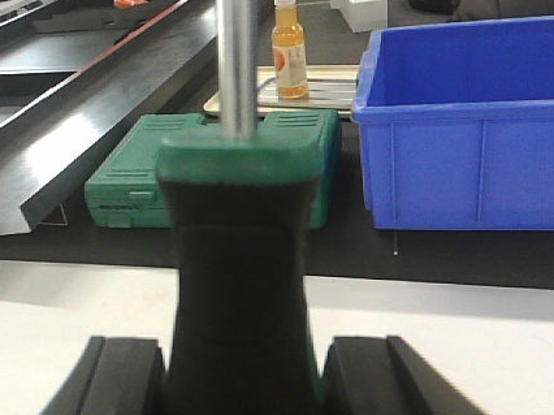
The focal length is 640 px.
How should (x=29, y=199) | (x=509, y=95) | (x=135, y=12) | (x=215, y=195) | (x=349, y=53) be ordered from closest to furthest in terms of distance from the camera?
1. (x=215, y=195)
2. (x=29, y=199)
3. (x=509, y=95)
4. (x=349, y=53)
5. (x=135, y=12)

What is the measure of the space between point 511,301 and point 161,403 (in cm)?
71.4

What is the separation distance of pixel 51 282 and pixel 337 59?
2.872 ft

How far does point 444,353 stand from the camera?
0.690m

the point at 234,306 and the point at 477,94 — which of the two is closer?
the point at 234,306

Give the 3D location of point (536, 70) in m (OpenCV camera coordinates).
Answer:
(0.391, -0.207, 1.001)

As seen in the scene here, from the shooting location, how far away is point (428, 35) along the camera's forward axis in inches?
39.75

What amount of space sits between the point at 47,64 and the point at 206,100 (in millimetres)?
1040

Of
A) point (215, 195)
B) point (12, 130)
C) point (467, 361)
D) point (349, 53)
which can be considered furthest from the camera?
point (349, 53)

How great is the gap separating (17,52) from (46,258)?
5.359 feet

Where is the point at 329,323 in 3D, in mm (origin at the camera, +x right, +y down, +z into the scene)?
(61, 135, 749)

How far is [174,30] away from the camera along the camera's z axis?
1.845 m

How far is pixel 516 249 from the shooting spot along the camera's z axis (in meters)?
0.794

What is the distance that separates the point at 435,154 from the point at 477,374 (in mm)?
253

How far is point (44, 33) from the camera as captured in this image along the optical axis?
2566 mm

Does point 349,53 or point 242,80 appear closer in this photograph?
point 242,80

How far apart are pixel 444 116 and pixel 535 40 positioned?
351mm

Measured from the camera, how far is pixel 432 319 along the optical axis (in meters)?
0.738

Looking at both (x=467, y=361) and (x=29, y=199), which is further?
(x=29, y=199)

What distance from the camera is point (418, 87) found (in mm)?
1050

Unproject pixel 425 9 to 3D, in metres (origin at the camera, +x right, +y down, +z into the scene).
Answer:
(0.399, -0.532, 1.763)

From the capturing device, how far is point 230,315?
0.094 m

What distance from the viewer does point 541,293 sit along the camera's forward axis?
75.8 cm
